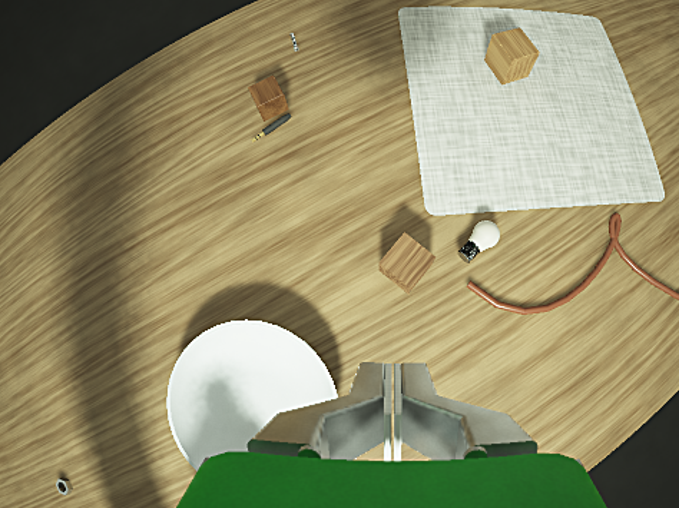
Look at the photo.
The scene depth at the bulb at (480, 241) is 32.7 centimetres.
The distance from the block at (406, 262) to the plug at (272, 126) is 18.4 centimetres.
The point at (340, 311) lies at roughly 34.4 centimetres from the camera.
Measured from the camera, the plug at (272, 126) is 38.4 centimetres away.
Between the point at (603, 17) and the bulb at (480, 241), the distance is 36.9 centimetres.
In camera coordinates, the point at (397, 155) has a depth of 37.2 centimetres.
Subtracting the depth of the bowl at (239, 387) from that of the point at (603, 17) gives 6.5 centimetres.
